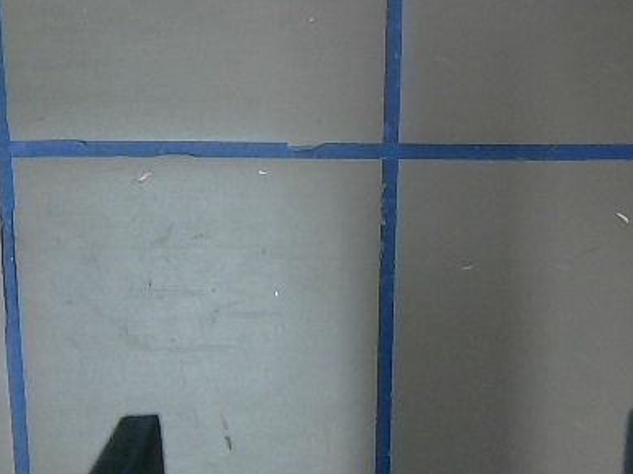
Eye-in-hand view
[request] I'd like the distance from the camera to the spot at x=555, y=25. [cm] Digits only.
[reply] 45.7
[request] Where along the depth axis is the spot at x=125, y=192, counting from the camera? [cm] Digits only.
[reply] 48.1
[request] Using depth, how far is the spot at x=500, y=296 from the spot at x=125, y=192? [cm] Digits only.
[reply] 24.5
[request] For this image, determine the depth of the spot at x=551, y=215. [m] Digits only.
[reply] 0.478
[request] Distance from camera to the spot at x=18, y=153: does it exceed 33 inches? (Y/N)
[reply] N
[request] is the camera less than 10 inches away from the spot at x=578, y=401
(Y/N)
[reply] N
